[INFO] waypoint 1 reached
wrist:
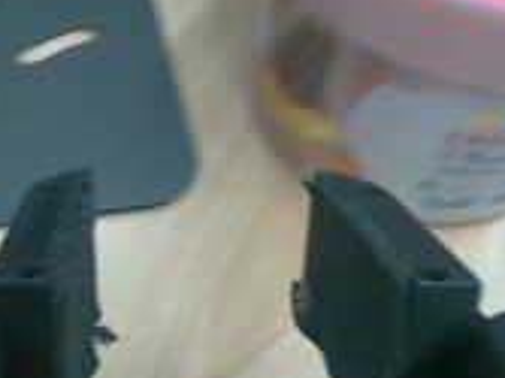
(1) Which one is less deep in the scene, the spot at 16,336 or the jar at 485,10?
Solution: The spot at 16,336.
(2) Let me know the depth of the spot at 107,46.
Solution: Approximately 20.7 cm.
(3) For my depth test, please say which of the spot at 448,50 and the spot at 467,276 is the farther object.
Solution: The spot at 448,50.
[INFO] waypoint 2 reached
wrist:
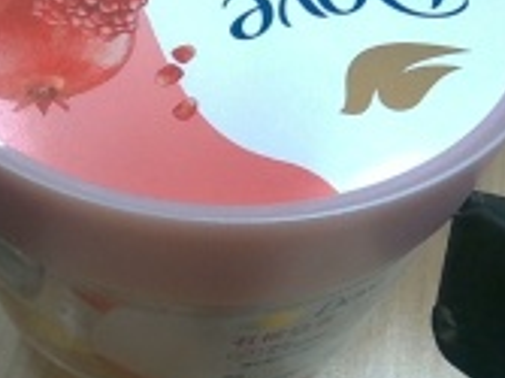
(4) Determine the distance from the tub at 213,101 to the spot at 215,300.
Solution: Approximately 2.3 cm.
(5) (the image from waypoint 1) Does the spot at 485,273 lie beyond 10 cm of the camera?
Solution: Yes.
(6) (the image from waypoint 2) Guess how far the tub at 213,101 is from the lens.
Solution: Approximately 7.0 cm.
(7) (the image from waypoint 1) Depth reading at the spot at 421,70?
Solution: Approximately 14.3 cm.
